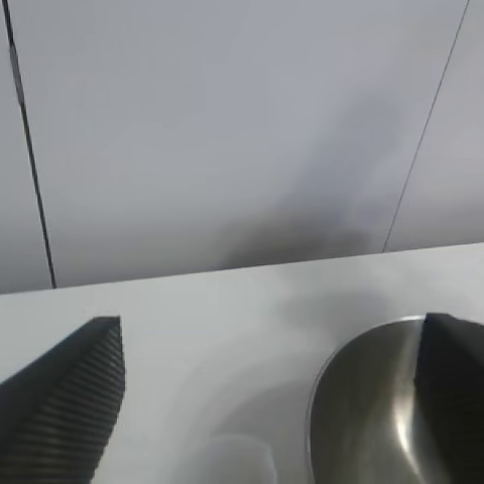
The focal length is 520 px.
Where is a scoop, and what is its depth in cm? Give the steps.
Pixel: (235, 459)
Edge pixels: (188, 458), (272, 458)
Size in pixels = 272 − 188 = 84 px
Physical size ≈ 5.7 cm
Depth = focal length × physical size / size in pixels = 520 × 5.7 / 84 = 35.3 cm
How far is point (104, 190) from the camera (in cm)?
49.7
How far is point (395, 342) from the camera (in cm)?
35.4
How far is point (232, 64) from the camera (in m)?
0.447
